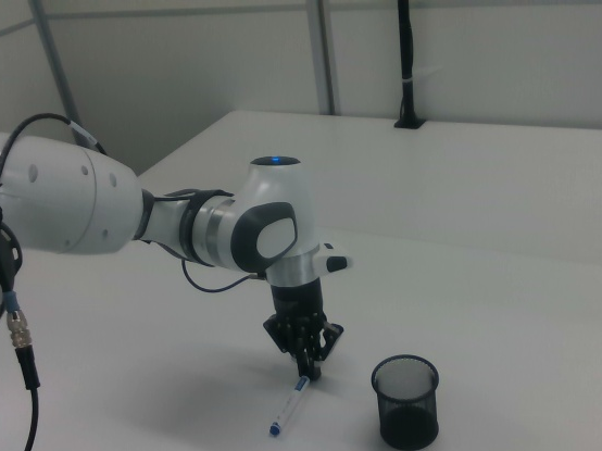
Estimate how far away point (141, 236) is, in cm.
83.8
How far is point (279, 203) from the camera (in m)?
0.863
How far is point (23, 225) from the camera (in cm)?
59.2
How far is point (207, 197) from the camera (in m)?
0.881
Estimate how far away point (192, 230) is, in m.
0.857
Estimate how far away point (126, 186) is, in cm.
66.4
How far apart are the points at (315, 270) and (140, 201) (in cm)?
31.9
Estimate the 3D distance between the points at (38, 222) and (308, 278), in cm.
41.9
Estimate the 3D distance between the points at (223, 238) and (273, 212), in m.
0.073
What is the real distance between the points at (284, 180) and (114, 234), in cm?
27.6
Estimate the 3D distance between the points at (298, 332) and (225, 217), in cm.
25.5
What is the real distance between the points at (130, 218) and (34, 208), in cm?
10.2
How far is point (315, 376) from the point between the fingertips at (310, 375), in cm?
1.7
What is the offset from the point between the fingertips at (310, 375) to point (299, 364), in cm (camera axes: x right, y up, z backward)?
-1.7, 2.0, 1.5
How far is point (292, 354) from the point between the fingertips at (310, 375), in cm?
4.9
